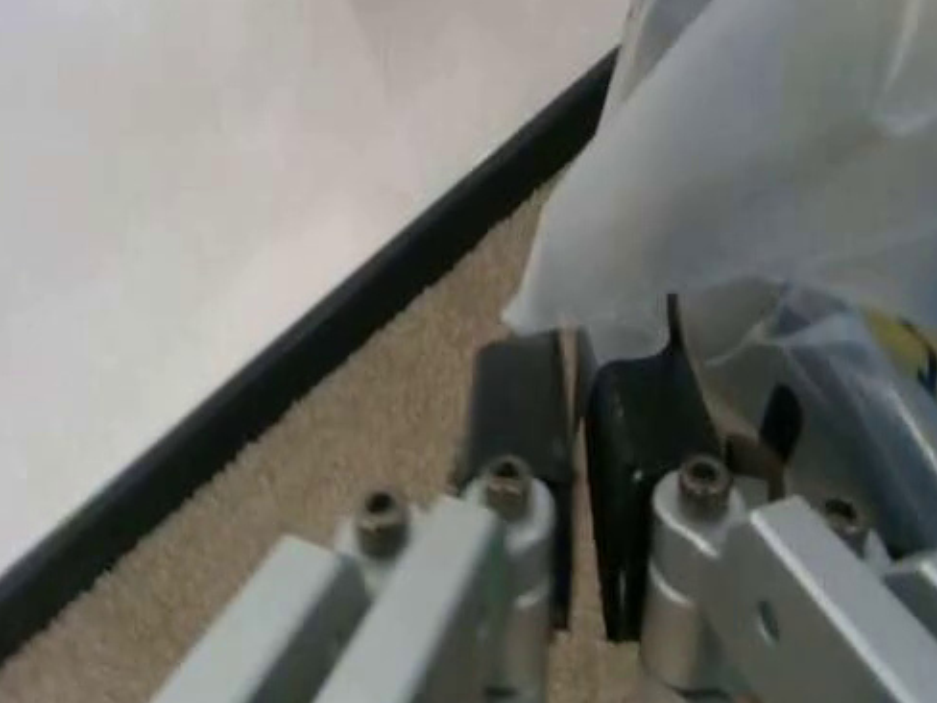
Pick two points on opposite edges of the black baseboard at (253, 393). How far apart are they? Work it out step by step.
True size ≈ 4.1 cm
Edge pixels: (237, 375), (276, 420)
Size in the image = sqrt((276 - 237)^2 + (420 - 375)^2) = 60 px
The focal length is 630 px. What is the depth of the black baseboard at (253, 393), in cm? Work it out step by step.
Distance from the camera = focal length * true size / size in the image = 630 * 4.1 / 60 = 43.0 cm
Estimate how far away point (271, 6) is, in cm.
31.4
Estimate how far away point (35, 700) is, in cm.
39.9
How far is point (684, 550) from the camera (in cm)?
8.9
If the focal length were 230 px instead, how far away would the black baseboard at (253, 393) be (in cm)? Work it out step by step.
Distance from the camera = focal length * true size / size in the image = 230 * 4.1 / 60 = 15.7 cm
